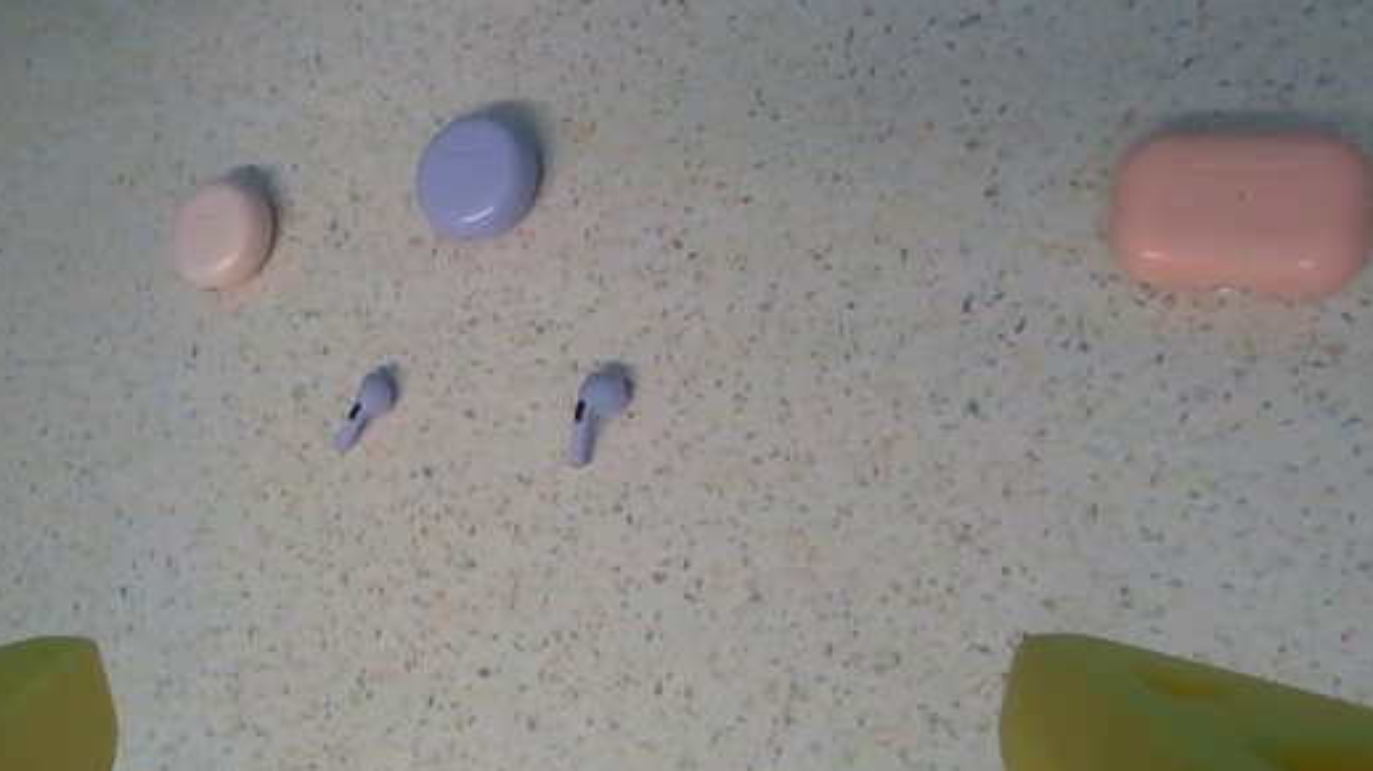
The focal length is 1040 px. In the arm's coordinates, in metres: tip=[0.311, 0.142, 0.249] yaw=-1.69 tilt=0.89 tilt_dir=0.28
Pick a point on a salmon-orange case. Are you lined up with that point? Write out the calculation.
Salmon-orange case: pixel (1241, 210)
Spot straight below the gripper: (915, 672)
Gap right in the image ≈ 0.099 m
Gap up in the image ≈ 0.114 m
Image right, in the arm's axes = (cos(yaw), sin(yaw)) = (cos(-1.69), sin(-1.69)) = (-0.119, -0.993)
Image up, in the arm's axes = (-sin(yaw), cos(yaw)) = (0.993, -0.119)
Move = gap right × image right + gap up × image up = 0.099 × (-0.119, -0.993) + 0.114 × (0.993, -0.119) = (0.101, -0.112) m
Goal = tip + move = (0.311, 0.142) + (0.101, -0.112) = (0.412, 0.030) m
Length of the move = √(0.101² + (-0.112)²) = 0.151 m
Lined up (within 0.02 m)? 0.151 ≥ 0.02, so no
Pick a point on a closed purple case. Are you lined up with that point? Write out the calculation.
Closed purple case: pixel (478, 173)
Spot straight below the gripper: (915, 672)
Gap right in the image ≈ -0.131 m
Gap up in the image ≈ 0.177 m
Image right, in the arm's axes = (cos(yaw), sin(yaw)) = (cos(-1.69), sin(-1.69)) = (-0.119, -0.993)
Image up, in the arm's axes = (-sin(yaw), cos(yaw)) = (0.993, -0.119)
Move = gap right × image right + gap up × image up = -0.131 × (-0.119, -0.993) + 0.177 × (0.993, -0.119) = (0.191, 0.109) m
Goal = tip + move = (0.311, 0.142) + (0.191, 0.109) = (0.502, 0.251) m
Length of the move = √(0.191² + 0.109²) = 0.220 m
Lined up (within 0.02 m)? 0.220 ≥ 0.02, so no
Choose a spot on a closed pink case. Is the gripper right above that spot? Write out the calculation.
Closed pink case: pixel (226, 231)
Spot straight below the gripper: (915, 672)
Gap right in the image ≈ -0.254 m
Gap up in the image ≈ 0.177 m
Image right, in the arm's axes = (cos(yaw), sin(yaw)) = (cos(-1.69), sin(-1.69)) = (-0.119, -0.993)
Image up, in the arm's axes = (-sin(yaw), cos(yaw)) = (0.993, -0.119)
Move = gap right × image right + gap up × image up = -0.254 × (-0.119, -0.993) + 0.177 × (0.993, -0.119) = (0.206, 0.231) m
Goal = tip + move = (0.311, 0.142) + (0.206, 0.231) = (0.517, 0.373) m
Length of the move = √(0.206² + 0.231²) = 0.310 m
Lined up (within 0.02 m)? 0.310 ≥ 0.02, so no
